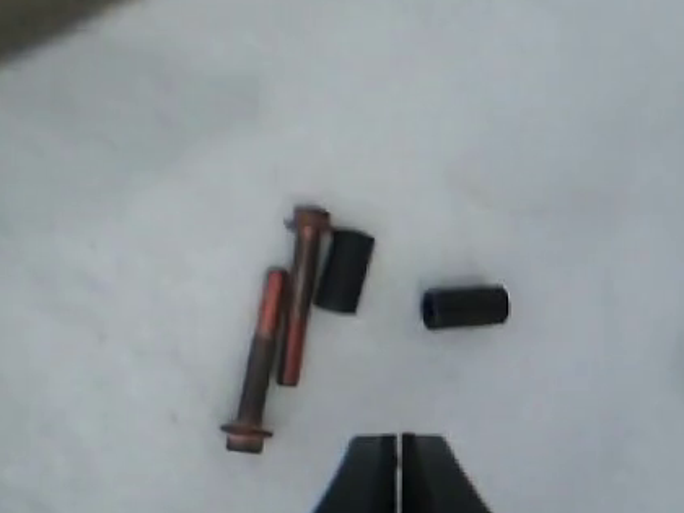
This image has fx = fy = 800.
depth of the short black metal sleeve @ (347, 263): 315 millimeters
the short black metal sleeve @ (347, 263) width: 17 millimeters
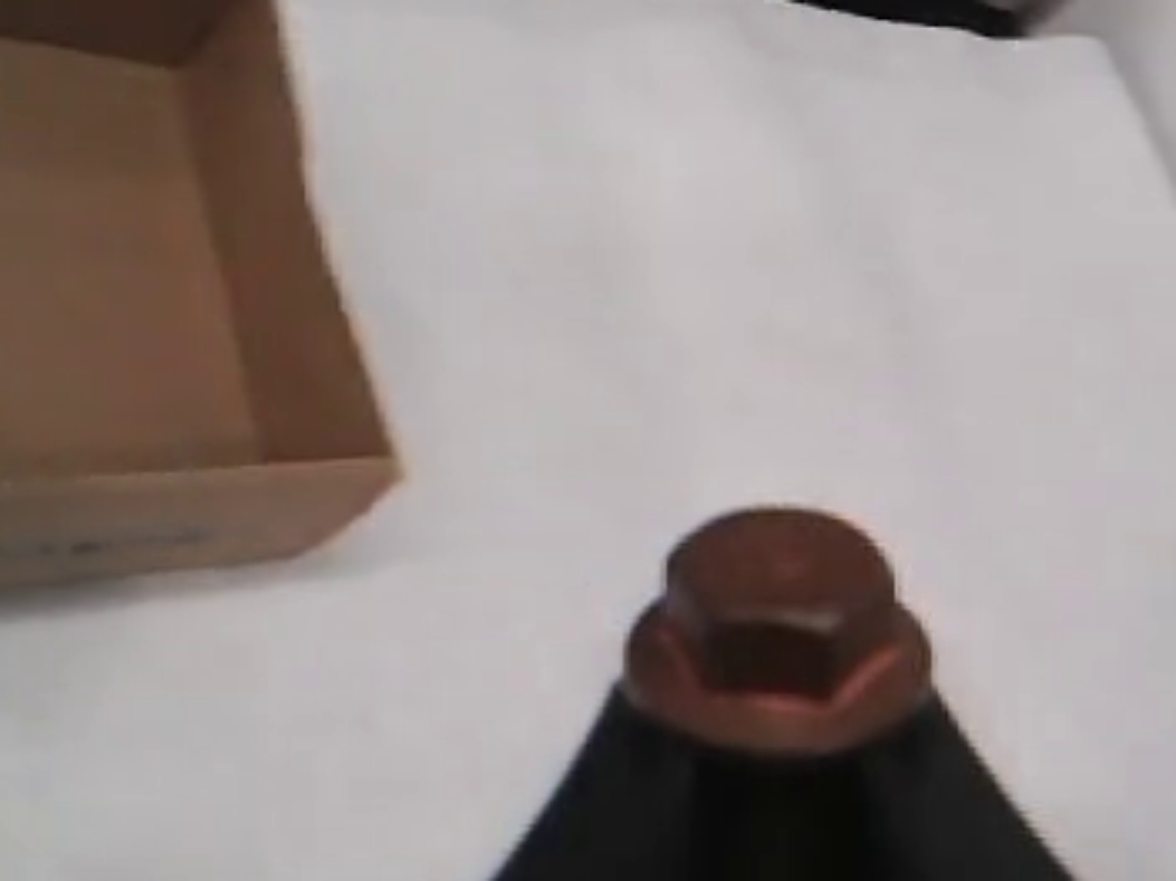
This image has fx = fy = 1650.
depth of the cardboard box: 375 millimeters
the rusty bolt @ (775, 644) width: 19 millimeters
